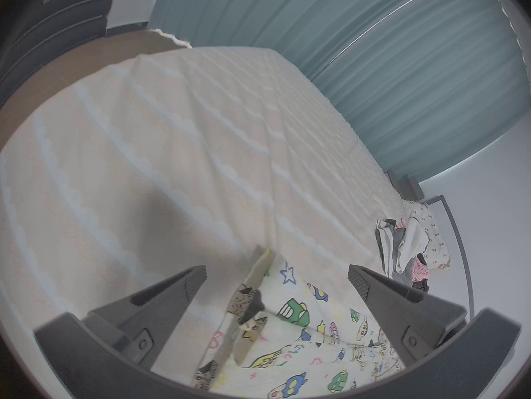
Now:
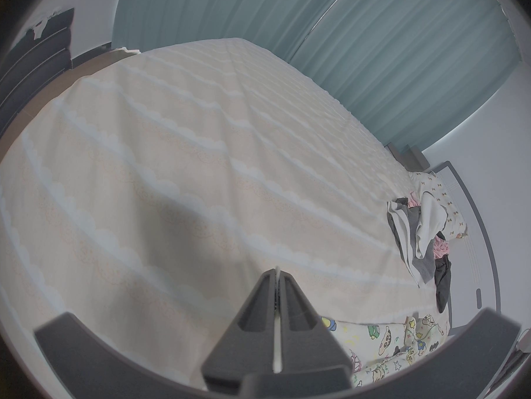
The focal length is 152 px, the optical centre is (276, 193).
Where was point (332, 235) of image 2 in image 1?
[331, 232]
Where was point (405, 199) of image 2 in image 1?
[393, 221]
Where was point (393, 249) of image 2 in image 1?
[377, 258]
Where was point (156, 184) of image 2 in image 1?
[221, 167]
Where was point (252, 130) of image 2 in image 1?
[284, 141]
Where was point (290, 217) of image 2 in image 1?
[305, 211]
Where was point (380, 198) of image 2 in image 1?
[372, 215]
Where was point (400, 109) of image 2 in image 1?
[404, 140]
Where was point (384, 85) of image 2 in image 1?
[393, 116]
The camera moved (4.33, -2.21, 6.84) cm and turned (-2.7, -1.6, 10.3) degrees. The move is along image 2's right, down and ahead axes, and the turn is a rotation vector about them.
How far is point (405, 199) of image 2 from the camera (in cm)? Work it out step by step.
Same point in image 1: (393, 221)
Lens distortion: too large to triangulate
Depth ≈ 44.8 cm
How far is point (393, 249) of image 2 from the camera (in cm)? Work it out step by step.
Same point in image 1: (377, 258)
Lens distortion: too large to triangulate
Depth ≈ 31.4 cm
